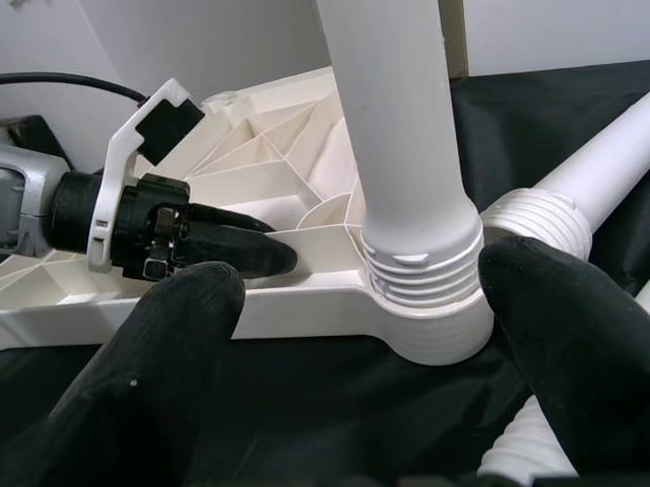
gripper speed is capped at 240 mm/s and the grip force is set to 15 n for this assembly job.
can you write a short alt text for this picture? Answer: a robot gripper reaches into a ribbed white panel with a white leg standing in its corner socket.
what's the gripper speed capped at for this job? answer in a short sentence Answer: the gripper speed is capped at 240 mm/s.
I'm trying to figure out if the threaded collar at [421, 268] or point [502, 265] is closer to the camera. Which? Answer: point [502, 265]
Could you work out the distance between the threaded collar at [421, 268] and point [629, 384]? Report lengths in centimetres. Leave out the unit. Answer: 11.2
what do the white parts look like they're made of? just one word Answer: plastic
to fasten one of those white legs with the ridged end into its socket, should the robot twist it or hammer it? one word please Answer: twist
